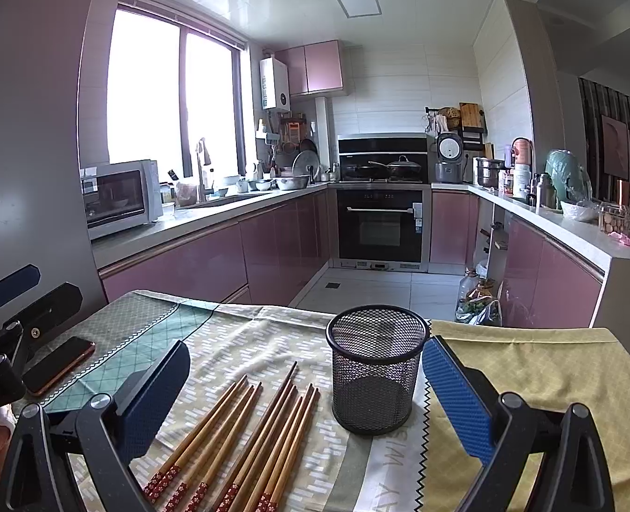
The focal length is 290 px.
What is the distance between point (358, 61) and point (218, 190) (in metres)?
2.05

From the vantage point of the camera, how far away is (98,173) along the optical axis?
0.73 meters

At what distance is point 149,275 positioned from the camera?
0.78m

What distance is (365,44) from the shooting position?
7.626ft

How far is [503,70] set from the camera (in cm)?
146.7

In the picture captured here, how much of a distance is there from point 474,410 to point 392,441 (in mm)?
190

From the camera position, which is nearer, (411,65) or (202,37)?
(202,37)

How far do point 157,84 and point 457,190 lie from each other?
233.7 centimetres

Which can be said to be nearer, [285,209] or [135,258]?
[135,258]

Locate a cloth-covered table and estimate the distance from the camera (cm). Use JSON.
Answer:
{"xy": [536, 359], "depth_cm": 27.3}

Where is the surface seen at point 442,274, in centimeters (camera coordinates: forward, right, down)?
(235.0, 112.7, 15.7)

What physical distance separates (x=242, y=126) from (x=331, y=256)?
1.46 m

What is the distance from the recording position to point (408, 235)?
7.793 feet

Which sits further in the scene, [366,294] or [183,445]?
[366,294]

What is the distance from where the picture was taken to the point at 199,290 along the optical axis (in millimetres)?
1014

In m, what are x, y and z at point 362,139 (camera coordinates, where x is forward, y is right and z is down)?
(2.646, 0.475, -1.148)

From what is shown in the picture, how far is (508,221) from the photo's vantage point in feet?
4.21

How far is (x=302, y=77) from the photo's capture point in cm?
247.6
